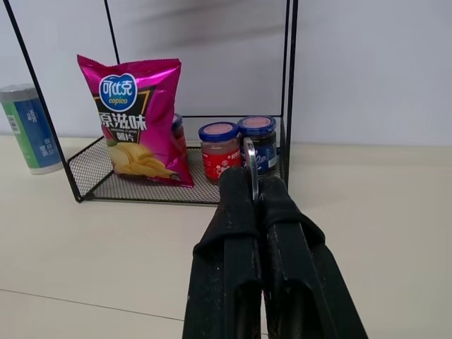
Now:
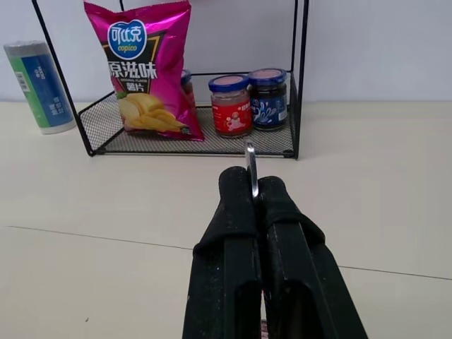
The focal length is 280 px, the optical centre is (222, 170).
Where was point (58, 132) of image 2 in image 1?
[47, 172]
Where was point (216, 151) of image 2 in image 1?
[205, 201]
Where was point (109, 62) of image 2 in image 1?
[100, 113]
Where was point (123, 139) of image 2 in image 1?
[112, 183]
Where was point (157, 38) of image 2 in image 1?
[147, 92]
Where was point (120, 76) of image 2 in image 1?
[110, 126]
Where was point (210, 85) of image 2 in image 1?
[200, 134]
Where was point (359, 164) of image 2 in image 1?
[347, 217]
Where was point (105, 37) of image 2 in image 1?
[97, 90]
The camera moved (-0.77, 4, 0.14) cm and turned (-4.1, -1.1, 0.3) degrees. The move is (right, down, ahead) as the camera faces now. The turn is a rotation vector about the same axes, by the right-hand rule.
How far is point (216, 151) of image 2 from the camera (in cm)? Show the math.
In image 1: (205, 201)
Lens distortion: small
With the camera's turn undone = (205, 201) rotated by (4.1, 1.1, -0.3) degrees = (211, 181)
Disparity in y = 181 − 151 = 30 px
Pixels from centre = 181 − 170 = 11 px
Depth = (focal length × move down − pixels from centre × move ahead) ÷ disparity = (280 × 4 − 11 × 0.14) ÷ 30 = (1120 − 1.54) ÷ 30 = 1118.46 ÷ 30 = 37.3 cm
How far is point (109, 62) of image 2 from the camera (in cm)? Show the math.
In image 1: (100, 113)
Lens distortion: small
With the camera's turn undone = (100, 113) rotated by (4.1, 1.1, -0.3) degrees = (104, 93)
Disparity in y = 93 − 62 = 31 px
Pixels from centre = 93 − 170 = -77 px
Depth = (focal length × move down − pixels from centre × move ahead) ÷ disparity = (280 × 4 − (-77) × 0.14) ÷ 31 = (1120 − (-10.78)) ÷ 31 = 1130.78 ÷ 31 = 36.5 cm
